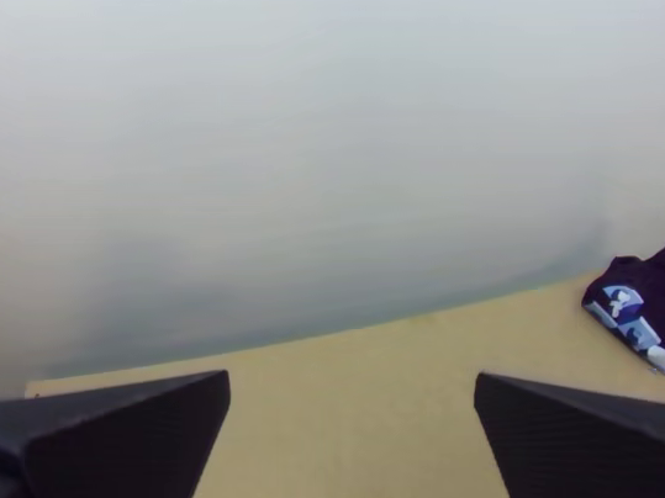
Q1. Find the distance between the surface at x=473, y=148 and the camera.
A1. 63.6 cm.

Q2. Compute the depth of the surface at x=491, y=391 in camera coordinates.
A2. 9.4 cm.

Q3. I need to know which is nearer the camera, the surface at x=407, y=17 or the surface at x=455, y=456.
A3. The surface at x=455, y=456.

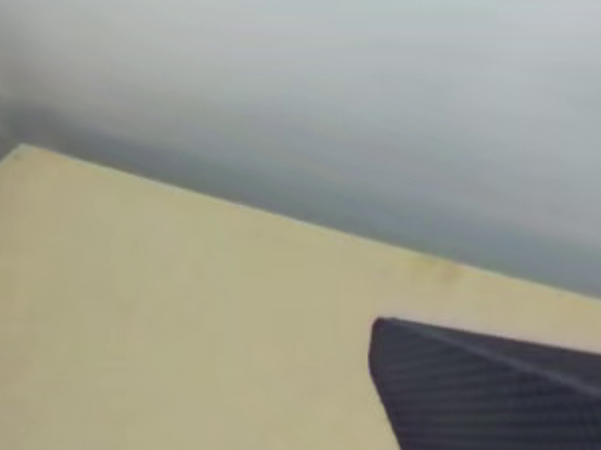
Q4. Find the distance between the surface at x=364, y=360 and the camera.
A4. 52.5 cm.

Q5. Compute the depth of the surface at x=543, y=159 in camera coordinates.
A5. 60.0 cm.

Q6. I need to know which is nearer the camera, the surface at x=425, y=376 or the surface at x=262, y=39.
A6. The surface at x=425, y=376.

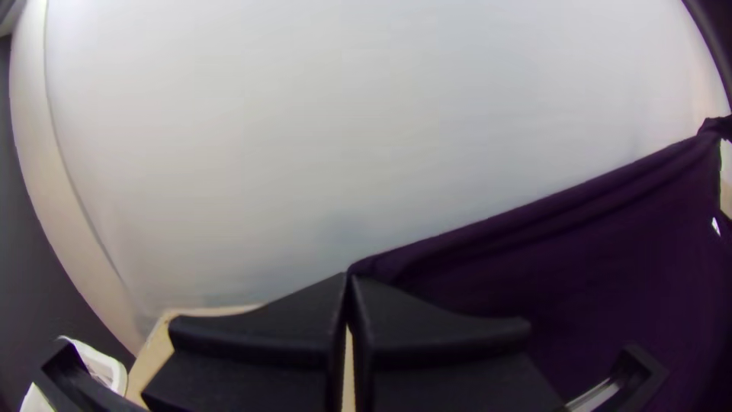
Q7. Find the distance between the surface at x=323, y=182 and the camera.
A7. 34.4 cm.

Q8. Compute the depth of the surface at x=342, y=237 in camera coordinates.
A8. 37.8 cm.

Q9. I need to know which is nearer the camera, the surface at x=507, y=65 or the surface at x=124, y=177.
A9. The surface at x=507, y=65.

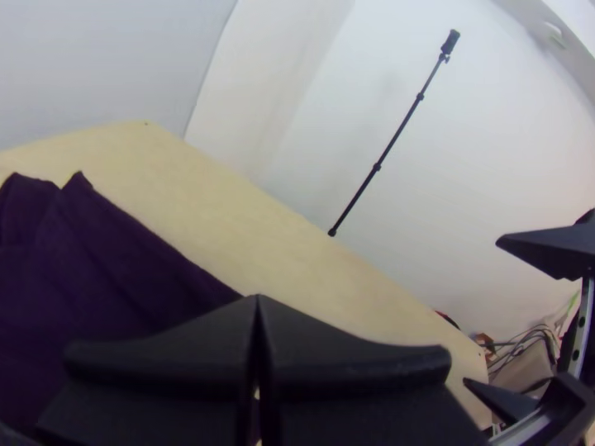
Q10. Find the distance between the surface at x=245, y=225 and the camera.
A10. 34.8 cm.

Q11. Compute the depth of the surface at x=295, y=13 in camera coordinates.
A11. 86.8 cm.

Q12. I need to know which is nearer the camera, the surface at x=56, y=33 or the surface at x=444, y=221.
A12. The surface at x=56, y=33.

